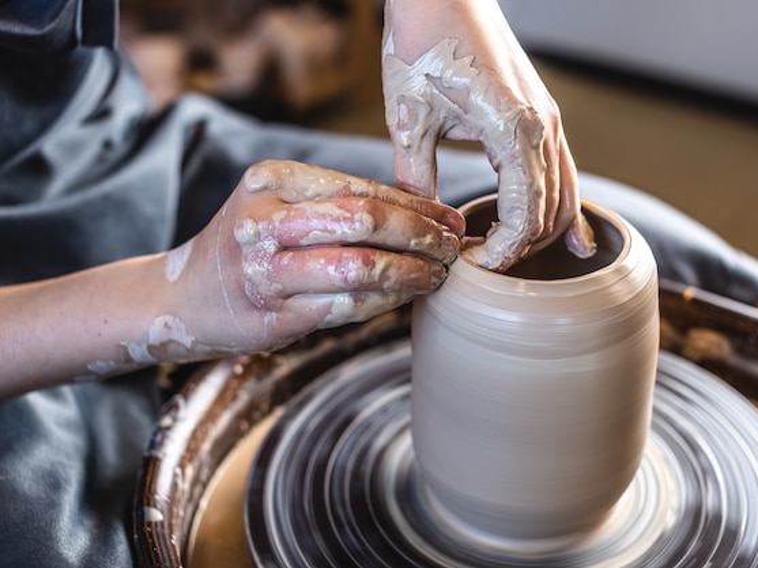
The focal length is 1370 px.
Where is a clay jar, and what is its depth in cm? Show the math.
Position in the image: (536, 387)
Endpoints: (485, 540), (594, 204)
Span in pixels = √((594 − 485)² + (540 − 204)²) = 353 px
Actual span ≈ 16.0 cm
Distance = focal length × actual span / span in pixels = 1370 × 16.0 / 353 = 62.1 cm
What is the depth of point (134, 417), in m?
0.744
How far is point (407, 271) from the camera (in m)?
0.594
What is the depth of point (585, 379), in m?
0.606
